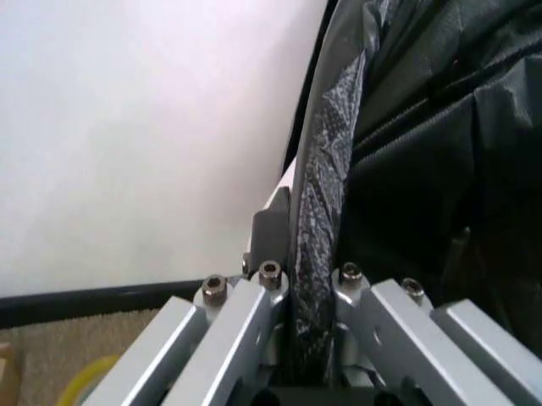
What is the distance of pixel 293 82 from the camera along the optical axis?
33.2cm

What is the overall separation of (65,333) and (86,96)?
299 millimetres

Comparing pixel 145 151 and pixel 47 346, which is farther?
pixel 47 346

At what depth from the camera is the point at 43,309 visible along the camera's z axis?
0.404m

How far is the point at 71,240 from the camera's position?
14.21 inches

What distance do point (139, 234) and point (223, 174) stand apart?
139mm

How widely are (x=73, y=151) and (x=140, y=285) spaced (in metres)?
0.208

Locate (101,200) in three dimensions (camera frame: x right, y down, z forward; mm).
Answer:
(-209, -4, 341)

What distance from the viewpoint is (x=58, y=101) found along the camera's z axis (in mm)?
267

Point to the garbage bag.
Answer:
(318, 211)

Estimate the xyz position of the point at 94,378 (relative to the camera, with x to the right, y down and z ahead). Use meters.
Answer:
(-0.238, 0.178, 0.372)

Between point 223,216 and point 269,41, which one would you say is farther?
point 223,216

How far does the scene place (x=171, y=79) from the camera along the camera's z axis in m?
0.287

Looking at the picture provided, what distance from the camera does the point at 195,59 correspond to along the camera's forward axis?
0.929ft

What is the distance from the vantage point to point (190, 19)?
0.262 meters

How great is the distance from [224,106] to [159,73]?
7.5cm

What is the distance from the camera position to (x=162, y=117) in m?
0.306
